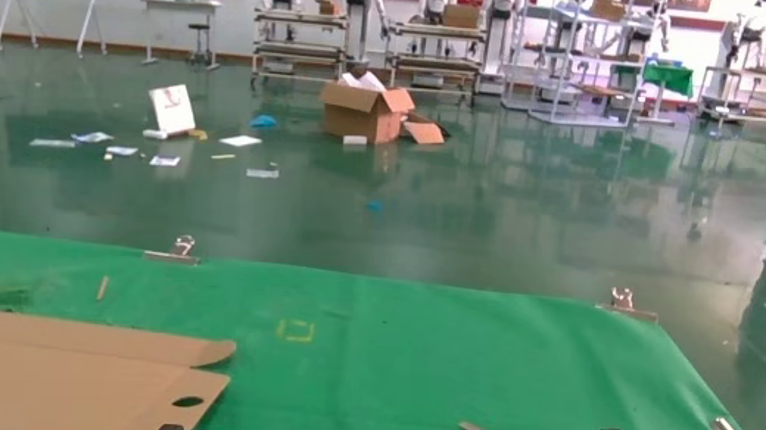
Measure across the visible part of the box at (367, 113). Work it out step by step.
Actual size ≈ 58.4 cm
Endpoints: (324, 110), (401, 117)
Size in pixels = √((401 - 324)² + (117 - 110)²) = 77 px
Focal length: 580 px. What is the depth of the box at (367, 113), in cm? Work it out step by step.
Depth = focal length × actual size / size in pixels = 580 × 58.4 / 77 = 439.9 cm
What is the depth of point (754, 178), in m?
3.956
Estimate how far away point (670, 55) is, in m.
5.152
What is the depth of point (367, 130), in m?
4.342
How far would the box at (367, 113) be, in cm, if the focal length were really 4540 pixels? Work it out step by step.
Depth = focal length × actual size / size in pixels = 4540 × 58.4 / 77 = 3443.3 cm
